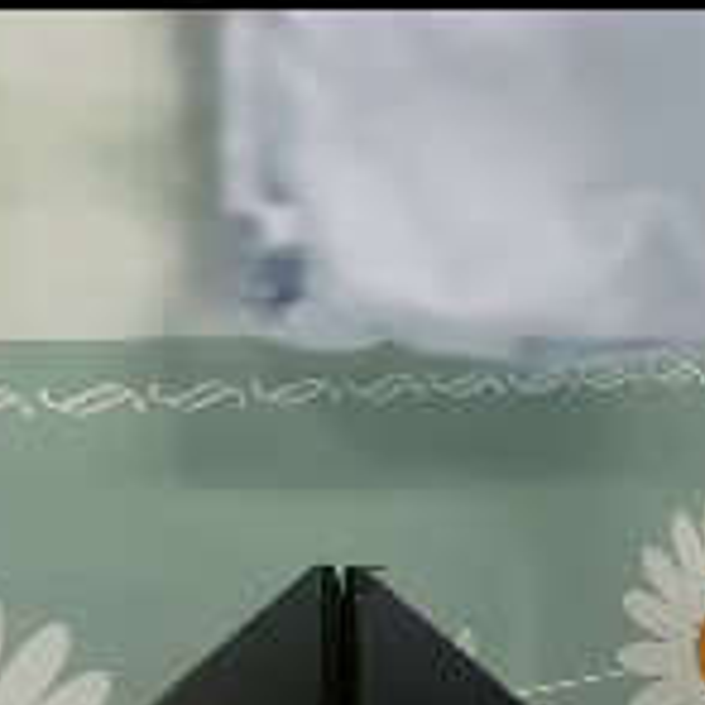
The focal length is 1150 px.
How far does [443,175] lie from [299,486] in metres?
0.130

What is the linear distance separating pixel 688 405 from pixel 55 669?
0.278 m

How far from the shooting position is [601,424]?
45.4 cm

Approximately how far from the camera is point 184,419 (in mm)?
368

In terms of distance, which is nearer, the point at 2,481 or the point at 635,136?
the point at 2,481

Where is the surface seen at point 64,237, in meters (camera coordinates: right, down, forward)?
(-0.088, -0.035, 0.357)

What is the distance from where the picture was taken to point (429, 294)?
16.61 inches

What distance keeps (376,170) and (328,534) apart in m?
0.131

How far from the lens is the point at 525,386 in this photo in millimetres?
438

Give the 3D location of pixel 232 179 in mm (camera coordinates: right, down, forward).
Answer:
(-40, -57, 388)

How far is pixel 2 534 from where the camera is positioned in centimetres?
33.5

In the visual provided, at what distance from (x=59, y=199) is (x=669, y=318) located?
25.4cm

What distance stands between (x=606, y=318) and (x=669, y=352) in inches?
1.38

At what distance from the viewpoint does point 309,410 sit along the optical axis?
0.391m

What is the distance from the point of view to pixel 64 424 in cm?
34.9

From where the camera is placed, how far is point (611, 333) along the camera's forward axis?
1.518ft

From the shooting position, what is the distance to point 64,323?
0.353m

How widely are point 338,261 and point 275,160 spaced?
0.040 meters

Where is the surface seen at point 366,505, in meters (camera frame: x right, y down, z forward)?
(0.005, 0.053, 0.396)
